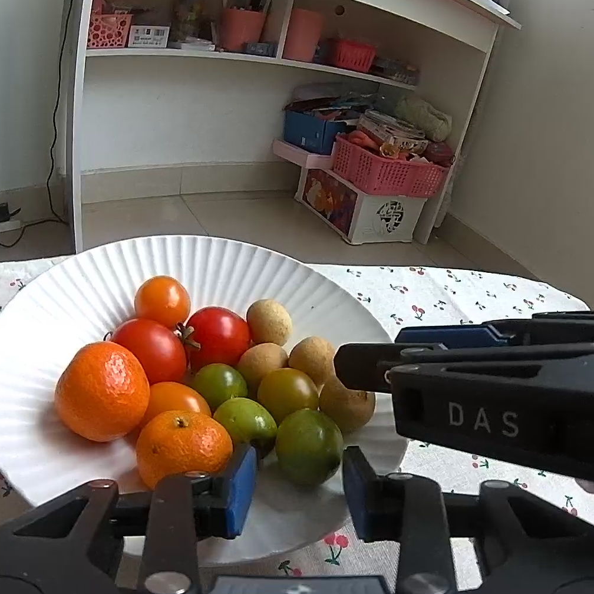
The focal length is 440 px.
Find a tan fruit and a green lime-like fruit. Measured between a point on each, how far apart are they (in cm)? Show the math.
Tan fruit: at (349, 408), depth: about 18.9 cm
Green lime-like fruit: at (310, 445), depth: about 16.6 cm
Difference across the image: about 2.1 cm
Depth difference = 18.9 - 16.6 = 2.3 cm
Total distance = sqrt(difference across the image^2 + depth difference^2) = sqrt(2.1^2 + 2.3^2) = 3.1 cm
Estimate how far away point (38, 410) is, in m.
0.168
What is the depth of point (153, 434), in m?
0.154
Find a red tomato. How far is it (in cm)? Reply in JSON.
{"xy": [156, 347], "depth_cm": 19.8}
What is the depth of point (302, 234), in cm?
116.3
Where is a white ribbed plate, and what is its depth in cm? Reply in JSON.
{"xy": [83, 296], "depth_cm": 22.7}
